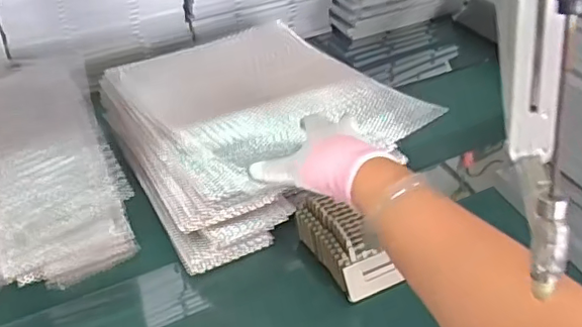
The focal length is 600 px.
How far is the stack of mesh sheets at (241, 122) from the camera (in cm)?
78.8
